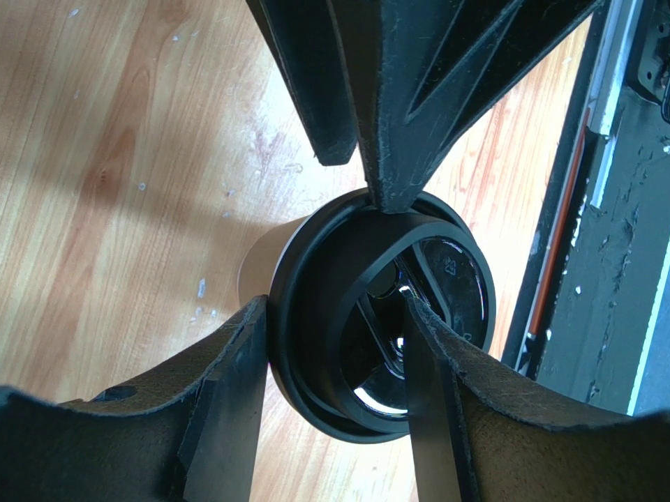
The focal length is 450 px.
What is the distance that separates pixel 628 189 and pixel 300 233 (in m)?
0.335

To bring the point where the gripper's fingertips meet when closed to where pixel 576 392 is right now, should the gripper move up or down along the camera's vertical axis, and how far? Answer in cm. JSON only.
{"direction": "down", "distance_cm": 9.0}

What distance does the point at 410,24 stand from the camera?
84 millimetres

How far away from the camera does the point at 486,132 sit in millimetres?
294

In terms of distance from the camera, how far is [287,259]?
0.137m

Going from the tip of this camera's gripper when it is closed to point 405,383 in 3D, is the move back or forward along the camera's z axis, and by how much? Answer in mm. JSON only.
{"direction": "back", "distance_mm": 21}

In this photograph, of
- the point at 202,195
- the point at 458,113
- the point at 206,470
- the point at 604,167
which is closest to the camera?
the point at 206,470

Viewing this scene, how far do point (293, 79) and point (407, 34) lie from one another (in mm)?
45

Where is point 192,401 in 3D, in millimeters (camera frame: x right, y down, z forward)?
(-22, 23, 70)

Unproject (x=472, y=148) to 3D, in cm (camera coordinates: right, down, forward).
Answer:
(8.8, -6.5, 28.9)

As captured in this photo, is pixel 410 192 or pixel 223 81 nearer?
pixel 410 192

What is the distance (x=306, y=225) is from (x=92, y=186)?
0.367ft

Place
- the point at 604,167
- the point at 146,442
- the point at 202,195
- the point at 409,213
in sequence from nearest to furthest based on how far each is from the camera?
the point at 146,442 < the point at 409,213 < the point at 202,195 < the point at 604,167

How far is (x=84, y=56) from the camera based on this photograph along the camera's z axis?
7.50 inches

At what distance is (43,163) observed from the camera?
0.612 feet

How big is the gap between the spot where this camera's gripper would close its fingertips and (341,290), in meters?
0.024

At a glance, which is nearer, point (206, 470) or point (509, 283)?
point (206, 470)

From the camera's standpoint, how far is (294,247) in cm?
13.7

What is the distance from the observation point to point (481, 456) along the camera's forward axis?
0.062m

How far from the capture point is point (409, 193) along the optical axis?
0.135 meters

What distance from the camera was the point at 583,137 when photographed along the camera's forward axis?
344 millimetres

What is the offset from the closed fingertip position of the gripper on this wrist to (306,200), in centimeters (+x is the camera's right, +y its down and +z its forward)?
(-1.5, -4.7, 9.1)

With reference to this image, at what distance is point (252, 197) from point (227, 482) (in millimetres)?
159

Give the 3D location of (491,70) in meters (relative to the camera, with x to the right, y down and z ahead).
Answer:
(0.041, -0.047, 0.117)

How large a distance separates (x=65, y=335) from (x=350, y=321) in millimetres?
136

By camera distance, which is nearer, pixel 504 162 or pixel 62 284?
pixel 62 284
